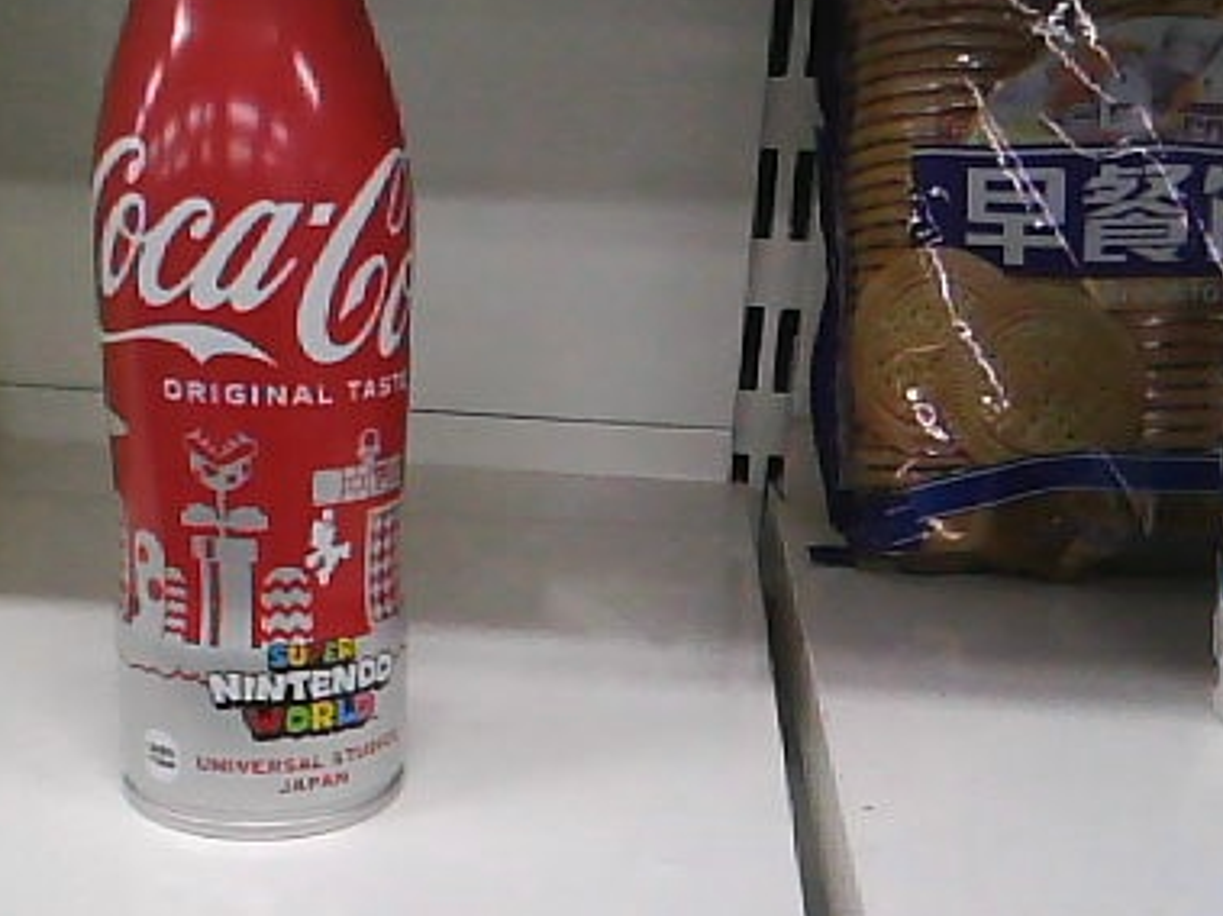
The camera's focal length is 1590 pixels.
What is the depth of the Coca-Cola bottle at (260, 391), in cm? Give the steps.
Actual size: about 4.9 cm
Edge pixels: (108, 391), (408, 391)
Size in the image = 408 - 108 = 300 px
Distance from the camera = focal length * actual size / size in the image = 1590 * 4.9 / 300 = 26.0 cm
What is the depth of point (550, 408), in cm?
54.7
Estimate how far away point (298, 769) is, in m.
0.274
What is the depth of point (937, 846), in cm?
28.4
